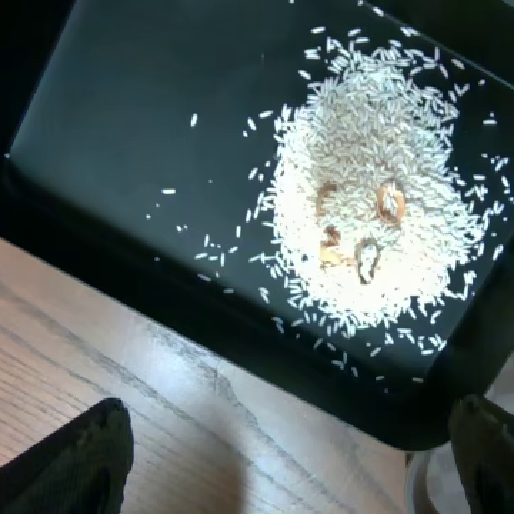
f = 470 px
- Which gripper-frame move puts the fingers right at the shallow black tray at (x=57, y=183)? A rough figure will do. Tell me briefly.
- Travel 12 cm left, 0 cm up and 16 cm forward.
